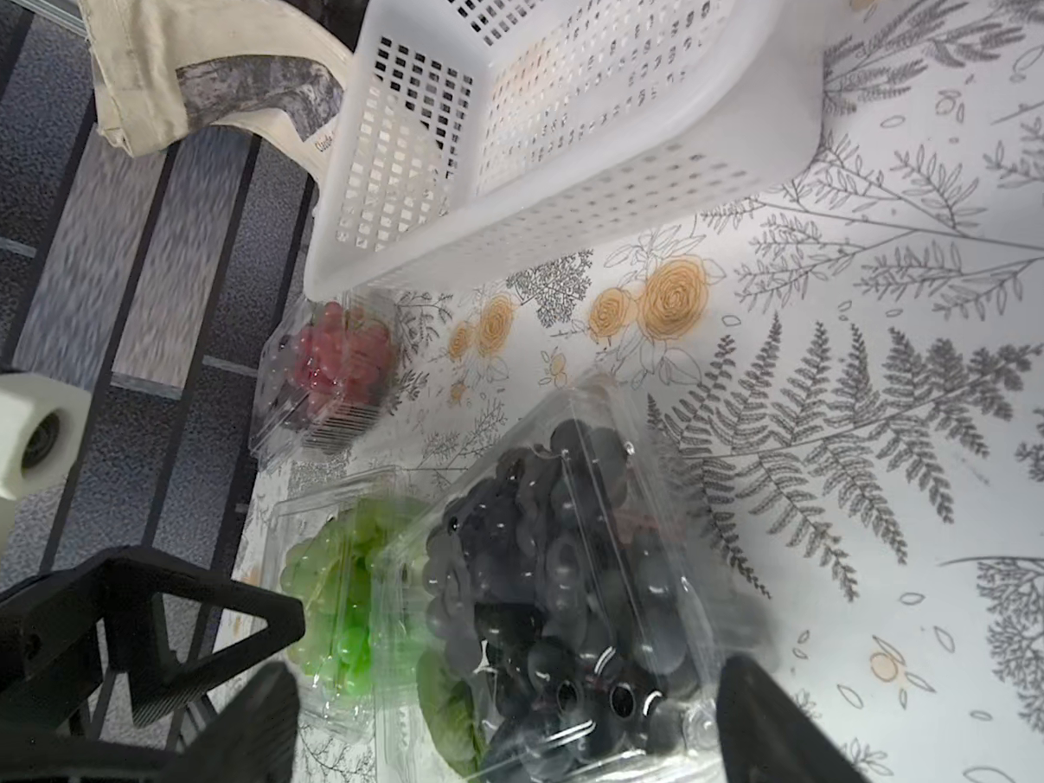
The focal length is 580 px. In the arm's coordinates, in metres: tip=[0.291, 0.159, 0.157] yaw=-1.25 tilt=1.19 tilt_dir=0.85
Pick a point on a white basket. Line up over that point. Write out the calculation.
White basket: at (587, 58)
Going straight down, the gripper lands at: (883, 687)
Error right in the picture ≈ -0.085 m
Error up in the picture ≈ 0.341 m
Picture right, in the arm's axes = (cos(yaw), sin(yaw)) = (cos(-1.25), sin(-1.25)) = (0.315, -0.949)
Picture up, in the arm's axes = (-sin(yaw), cos(yaw)) = (0.949, 0.315)
Move = error right × picture right + error up × picture up = -0.085 × (0.315, -0.949) + 0.341 × (0.949, 0.315) = (0.297, 0.188) m
Goal = tip + move = (0.291, 0.159) + (0.297, 0.188) = (0.588, 0.347) m
Distance to move = √(0.297² + 0.188²) = 0.352 m
Already lined up (within 0.02 m)? 0.352 ≥ 0.02, so no
